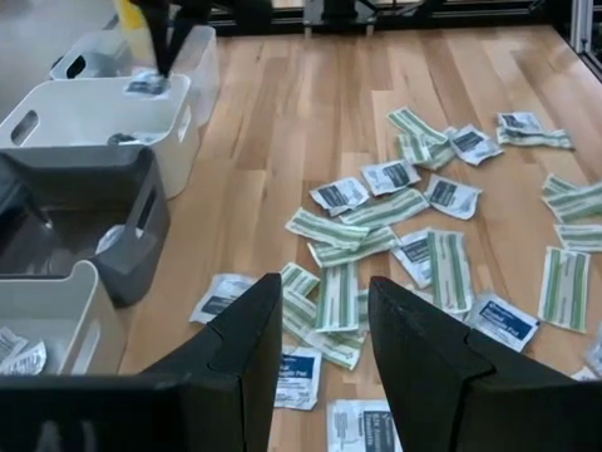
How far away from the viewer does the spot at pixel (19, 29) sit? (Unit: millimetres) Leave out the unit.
3193
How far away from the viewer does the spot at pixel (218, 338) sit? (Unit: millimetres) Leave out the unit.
70
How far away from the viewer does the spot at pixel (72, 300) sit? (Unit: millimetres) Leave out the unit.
323
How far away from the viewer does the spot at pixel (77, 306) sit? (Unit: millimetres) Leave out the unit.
329
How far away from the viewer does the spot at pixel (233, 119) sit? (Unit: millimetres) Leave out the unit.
555
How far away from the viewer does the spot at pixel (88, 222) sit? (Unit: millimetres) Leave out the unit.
433
